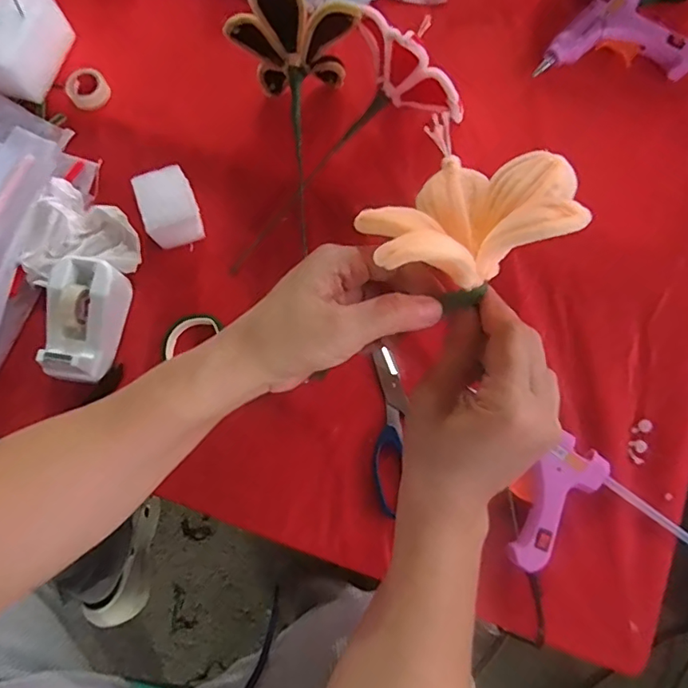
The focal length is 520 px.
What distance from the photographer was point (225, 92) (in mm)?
509

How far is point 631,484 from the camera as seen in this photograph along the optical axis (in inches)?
16.55

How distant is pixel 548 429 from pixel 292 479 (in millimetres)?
229

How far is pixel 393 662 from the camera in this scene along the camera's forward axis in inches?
11.20

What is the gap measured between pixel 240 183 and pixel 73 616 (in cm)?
82.0

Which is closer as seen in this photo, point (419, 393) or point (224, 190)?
point (419, 393)

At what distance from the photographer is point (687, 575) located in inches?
35.89

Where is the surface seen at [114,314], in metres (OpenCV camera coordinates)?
(-0.197, -0.026, 0.448)

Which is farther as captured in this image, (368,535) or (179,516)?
(179,516)

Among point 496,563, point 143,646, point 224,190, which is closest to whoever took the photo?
point 496,563

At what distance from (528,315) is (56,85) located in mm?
500

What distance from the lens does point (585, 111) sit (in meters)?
0.49

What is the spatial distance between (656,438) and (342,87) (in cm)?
41.9

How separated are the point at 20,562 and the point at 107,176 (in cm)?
35.4

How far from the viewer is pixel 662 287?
44.6 cm

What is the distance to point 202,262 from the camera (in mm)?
490

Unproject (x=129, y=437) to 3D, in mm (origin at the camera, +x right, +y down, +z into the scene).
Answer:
(-117, 51, 283)

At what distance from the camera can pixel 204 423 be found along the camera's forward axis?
295mm

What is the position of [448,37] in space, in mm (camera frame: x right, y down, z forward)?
(101, -295, 508)

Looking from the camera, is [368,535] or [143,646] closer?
[368,535]

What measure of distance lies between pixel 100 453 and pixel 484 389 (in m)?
0.21

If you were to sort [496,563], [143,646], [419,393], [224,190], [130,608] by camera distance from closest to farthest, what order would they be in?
[419,393] → [496,563] → [224,190] → [130,608] → [143,646]

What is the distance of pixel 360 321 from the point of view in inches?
10.54
